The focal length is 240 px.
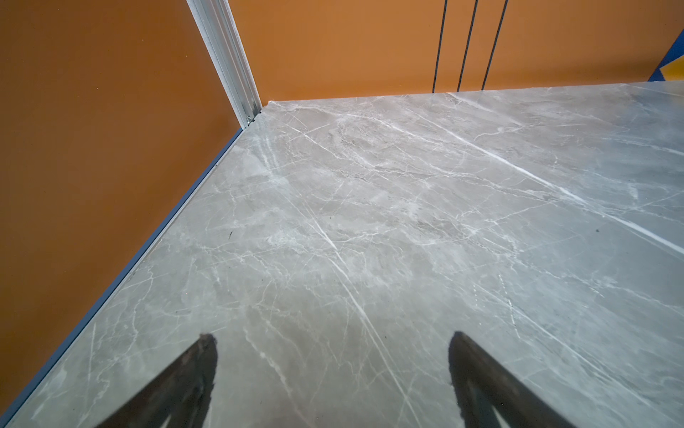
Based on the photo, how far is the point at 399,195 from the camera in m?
0.24

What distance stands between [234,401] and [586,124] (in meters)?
0.42

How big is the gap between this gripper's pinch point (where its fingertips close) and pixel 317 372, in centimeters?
7.4

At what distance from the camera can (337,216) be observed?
236 mm

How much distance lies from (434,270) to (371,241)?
5.5cm

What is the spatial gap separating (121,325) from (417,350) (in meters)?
0.23

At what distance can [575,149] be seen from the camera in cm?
24.6

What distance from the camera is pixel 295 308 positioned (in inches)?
7.13

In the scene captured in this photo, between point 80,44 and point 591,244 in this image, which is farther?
point 80,44

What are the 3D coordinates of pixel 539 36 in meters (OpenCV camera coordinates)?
(0.279, -0.220, 0.323)

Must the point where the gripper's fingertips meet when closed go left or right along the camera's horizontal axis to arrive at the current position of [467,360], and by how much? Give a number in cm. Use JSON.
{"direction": "right", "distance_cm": 4.8}

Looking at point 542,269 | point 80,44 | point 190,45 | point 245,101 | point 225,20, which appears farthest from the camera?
point 245,101

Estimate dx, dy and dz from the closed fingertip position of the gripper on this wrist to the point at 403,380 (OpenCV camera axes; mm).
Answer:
(43, 44, 48)

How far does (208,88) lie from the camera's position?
15.46 inches

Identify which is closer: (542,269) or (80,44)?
(542,269)

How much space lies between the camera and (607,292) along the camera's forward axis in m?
0.16

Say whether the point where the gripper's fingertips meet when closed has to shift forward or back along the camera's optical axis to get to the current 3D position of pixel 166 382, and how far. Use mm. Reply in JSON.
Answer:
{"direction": "back", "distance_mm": 26}

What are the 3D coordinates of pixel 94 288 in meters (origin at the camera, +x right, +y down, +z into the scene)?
(-0.256, 0.078, 0.257)

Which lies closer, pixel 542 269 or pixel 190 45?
pixel 542 269

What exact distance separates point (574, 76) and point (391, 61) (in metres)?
0.26

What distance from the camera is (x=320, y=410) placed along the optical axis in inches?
5.47

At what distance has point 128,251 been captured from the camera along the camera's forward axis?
0.29 meters

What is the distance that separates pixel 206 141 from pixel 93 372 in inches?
12.18

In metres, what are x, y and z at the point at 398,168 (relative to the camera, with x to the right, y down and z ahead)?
(0.073, -0.043, 0.268)

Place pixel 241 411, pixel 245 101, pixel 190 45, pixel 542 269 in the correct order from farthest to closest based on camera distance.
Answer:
pixel 245 101
pixel 190 45
pixel 542 269
pixel 241 411

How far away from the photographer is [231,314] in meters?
0.19

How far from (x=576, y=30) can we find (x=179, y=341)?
0.55 m
